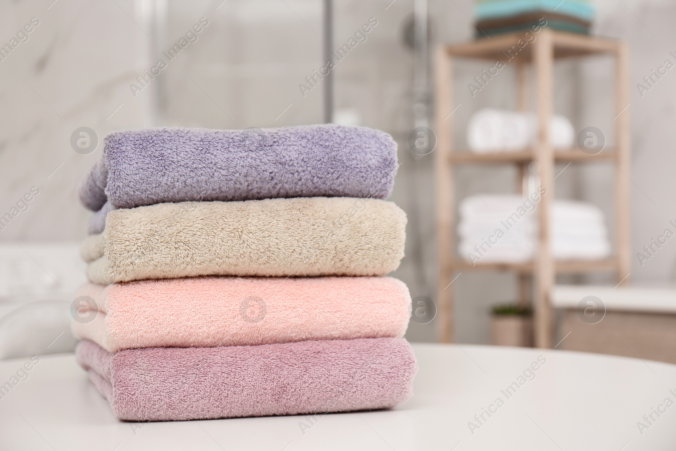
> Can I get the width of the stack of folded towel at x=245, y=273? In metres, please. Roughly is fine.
0.3 meters
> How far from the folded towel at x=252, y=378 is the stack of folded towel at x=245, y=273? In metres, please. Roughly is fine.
0.1 meters
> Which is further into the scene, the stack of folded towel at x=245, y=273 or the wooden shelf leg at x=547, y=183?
the wooden shelf leg
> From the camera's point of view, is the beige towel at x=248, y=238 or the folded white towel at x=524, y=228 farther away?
the folded white towel
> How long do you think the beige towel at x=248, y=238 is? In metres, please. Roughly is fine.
0.3 meters
